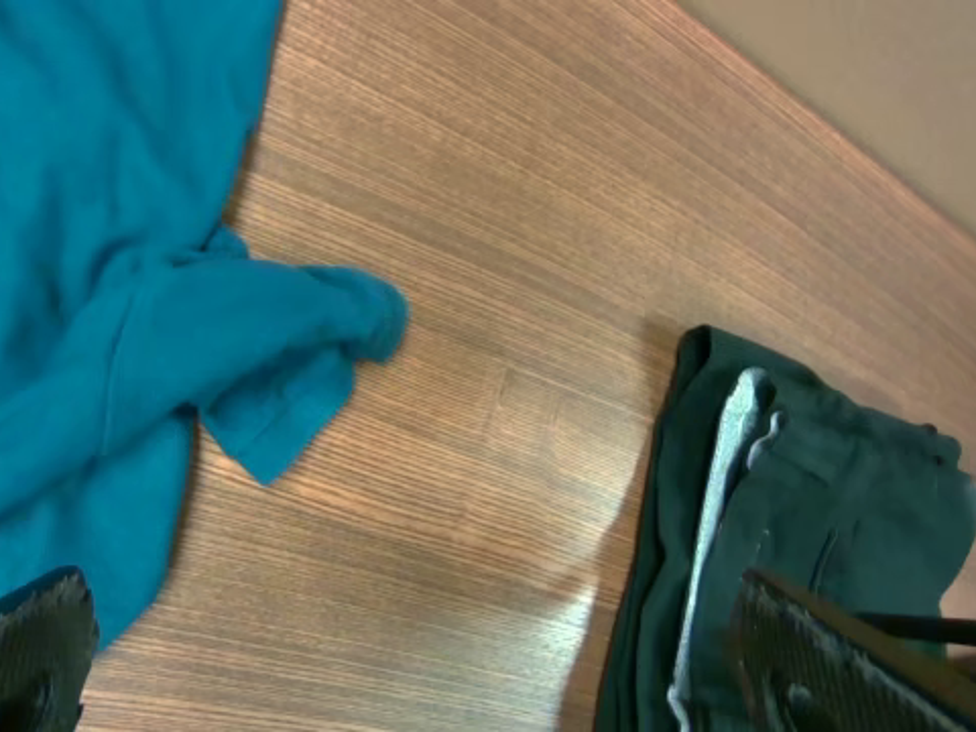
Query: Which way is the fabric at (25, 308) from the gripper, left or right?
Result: left
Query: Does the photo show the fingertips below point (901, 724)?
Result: no
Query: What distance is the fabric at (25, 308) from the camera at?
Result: roughly 24.5 centimetres
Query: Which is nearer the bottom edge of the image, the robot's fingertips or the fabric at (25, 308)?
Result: the robot's fingertips
